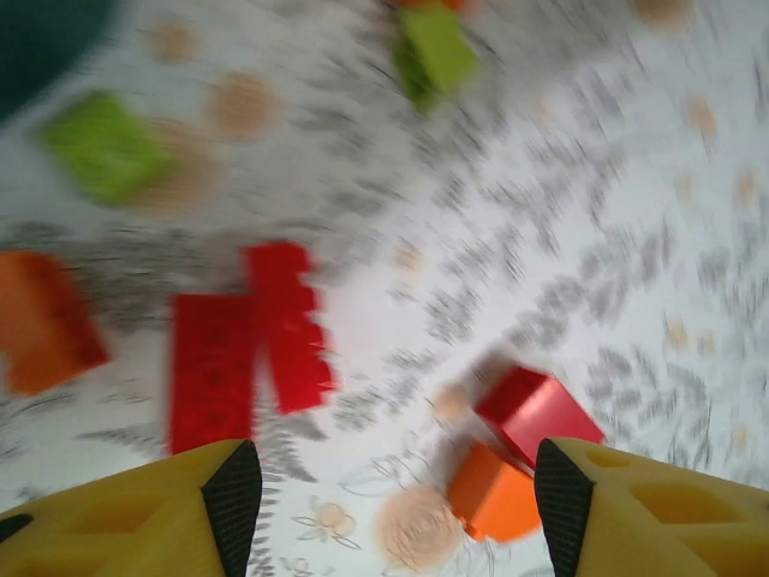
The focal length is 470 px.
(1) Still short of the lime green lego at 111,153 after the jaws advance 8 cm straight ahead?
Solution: yep
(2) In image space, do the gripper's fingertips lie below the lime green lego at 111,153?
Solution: yep
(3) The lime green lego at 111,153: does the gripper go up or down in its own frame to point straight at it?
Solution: up
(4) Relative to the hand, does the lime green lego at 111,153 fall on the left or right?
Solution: left
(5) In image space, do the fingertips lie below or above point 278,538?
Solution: above
